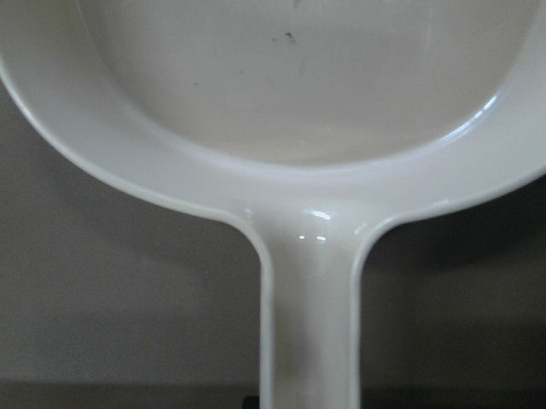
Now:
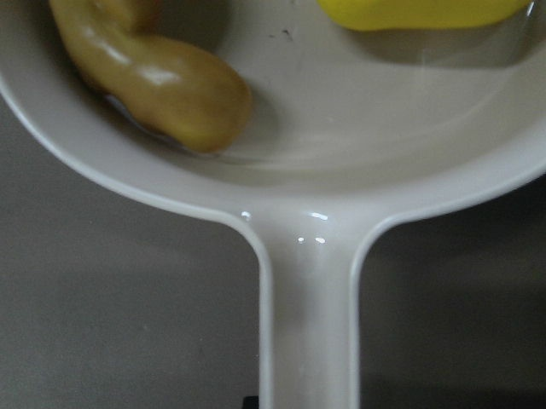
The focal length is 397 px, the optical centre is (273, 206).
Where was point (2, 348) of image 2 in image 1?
out of view
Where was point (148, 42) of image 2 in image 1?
out of view
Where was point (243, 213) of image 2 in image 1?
moved
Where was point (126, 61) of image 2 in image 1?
out of view
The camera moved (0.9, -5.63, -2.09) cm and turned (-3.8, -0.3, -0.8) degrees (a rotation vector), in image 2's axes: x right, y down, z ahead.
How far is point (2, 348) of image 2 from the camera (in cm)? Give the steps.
Same point in image 1: out of view, so can't triangulate
Estimated depth: about 21.5 cm
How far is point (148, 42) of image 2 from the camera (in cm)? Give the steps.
Same point in image 1: out of view, so can't triangulate
Estimated depth: about 13.6 cm
